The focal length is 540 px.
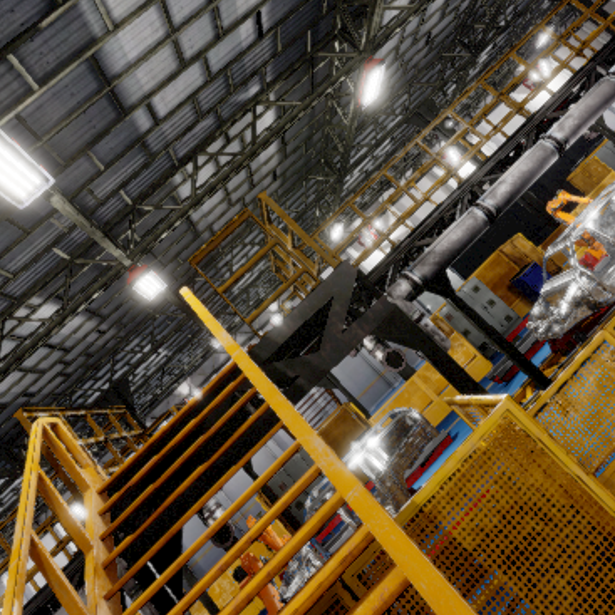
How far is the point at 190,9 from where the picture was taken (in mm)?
8285

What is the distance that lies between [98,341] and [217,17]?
37.8ft

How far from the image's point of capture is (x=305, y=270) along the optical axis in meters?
6.53

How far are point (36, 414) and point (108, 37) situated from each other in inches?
213

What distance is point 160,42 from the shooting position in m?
8.34

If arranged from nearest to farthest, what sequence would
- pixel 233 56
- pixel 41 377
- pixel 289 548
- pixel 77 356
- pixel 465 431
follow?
pixel 289 548 → pixel 233 56 → pixel 465 431 → pixel 41 377 → pixel 77 356

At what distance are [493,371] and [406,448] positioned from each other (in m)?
5.62

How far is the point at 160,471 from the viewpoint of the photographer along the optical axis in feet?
26.2

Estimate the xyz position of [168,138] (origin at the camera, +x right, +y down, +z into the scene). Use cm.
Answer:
(-301, -366, 1091)

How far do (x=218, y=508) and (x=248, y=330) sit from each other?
20794 mm

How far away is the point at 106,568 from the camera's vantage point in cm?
481

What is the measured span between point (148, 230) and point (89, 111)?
17.9 ft

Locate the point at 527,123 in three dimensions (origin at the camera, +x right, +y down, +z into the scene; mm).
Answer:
(4506, -3888, 11263)

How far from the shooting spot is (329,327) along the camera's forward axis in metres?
6.38

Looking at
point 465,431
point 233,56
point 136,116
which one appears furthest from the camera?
point 465,431

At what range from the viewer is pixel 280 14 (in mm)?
10445

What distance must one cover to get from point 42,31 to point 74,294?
802 cm

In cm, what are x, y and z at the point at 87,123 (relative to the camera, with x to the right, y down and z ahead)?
(-381, -319, 859)

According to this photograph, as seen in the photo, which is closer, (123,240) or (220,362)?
(123,240)

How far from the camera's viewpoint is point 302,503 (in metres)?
18.4

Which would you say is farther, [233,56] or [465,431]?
[465,431]

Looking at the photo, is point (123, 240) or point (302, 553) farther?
point (123, 240)

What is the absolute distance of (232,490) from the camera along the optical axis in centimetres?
3278
